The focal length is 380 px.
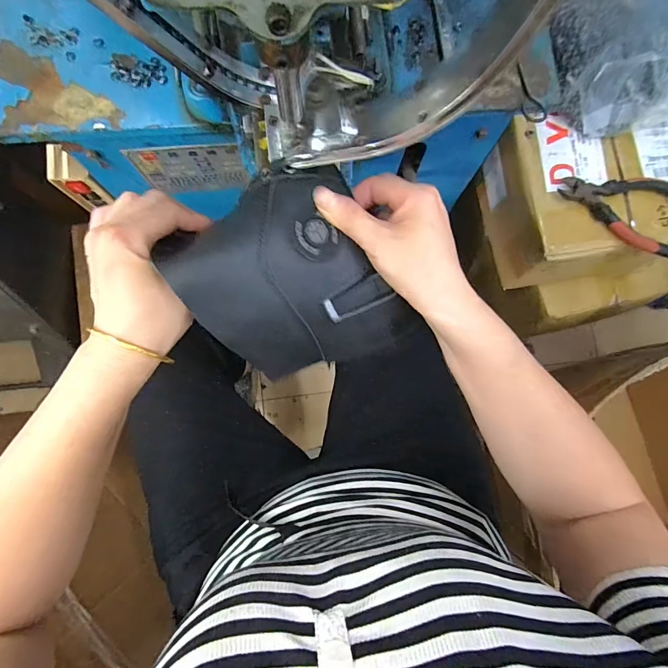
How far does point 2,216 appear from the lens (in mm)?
657

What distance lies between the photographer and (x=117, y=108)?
0.397 metres

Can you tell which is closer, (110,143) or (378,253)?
(378,253)

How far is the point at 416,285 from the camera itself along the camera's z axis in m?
0.260

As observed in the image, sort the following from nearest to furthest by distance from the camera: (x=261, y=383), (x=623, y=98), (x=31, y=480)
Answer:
(x=31, y=480), (x=623, y=98), (x=261, y=383)

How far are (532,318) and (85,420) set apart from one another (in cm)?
61.5

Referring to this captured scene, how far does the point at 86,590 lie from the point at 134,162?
54.1cm

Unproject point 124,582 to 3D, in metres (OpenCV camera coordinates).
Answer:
(-0.295, 0.352, 0.539)

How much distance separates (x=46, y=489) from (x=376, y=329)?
0.825 ft

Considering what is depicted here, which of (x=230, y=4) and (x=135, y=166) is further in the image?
(x=135, y=166)

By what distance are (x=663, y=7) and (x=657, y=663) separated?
620mm

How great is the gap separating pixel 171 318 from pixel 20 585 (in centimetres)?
19.0

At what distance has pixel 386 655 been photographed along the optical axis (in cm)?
17.2

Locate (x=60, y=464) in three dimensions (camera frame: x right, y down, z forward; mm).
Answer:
(-170, 82, 242)

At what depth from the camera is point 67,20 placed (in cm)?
40.8

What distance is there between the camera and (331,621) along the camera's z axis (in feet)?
0.616

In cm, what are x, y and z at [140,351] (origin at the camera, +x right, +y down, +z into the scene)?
(-12.7, 1.2, 25.4)

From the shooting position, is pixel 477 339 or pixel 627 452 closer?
pixel 477 339

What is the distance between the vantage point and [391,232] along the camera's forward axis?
26.1cm

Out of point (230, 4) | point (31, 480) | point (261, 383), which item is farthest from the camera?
point (261, 383)

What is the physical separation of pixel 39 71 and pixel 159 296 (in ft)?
1.095

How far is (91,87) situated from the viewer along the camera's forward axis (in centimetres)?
40.1

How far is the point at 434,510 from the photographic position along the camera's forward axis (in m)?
0.378
